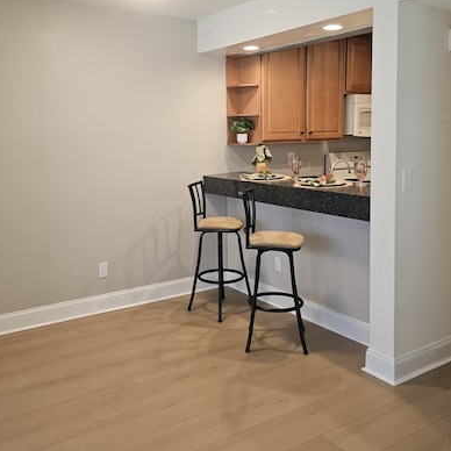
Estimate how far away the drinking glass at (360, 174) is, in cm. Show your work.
Opposite edges: (363, 160), (359, 188)
True size ≈ 20.0 cm
Size in the image = √((363 − 359)² + (188 − 160)²) = 28 px
Focal length ≈ 530 px
Distance = focal length × true size / size in the image = 530 × 20.0 / 28 = 378.6 cm
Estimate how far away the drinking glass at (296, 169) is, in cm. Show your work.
Opposite edges: (295, 155), (295, 180)
True size ≈ 19.5 cm
Size in the image = 180 − 155 = 25 px
Distance = focal length × true size / size in the image = 530 × 19.5 / 25 = 413.4 cm
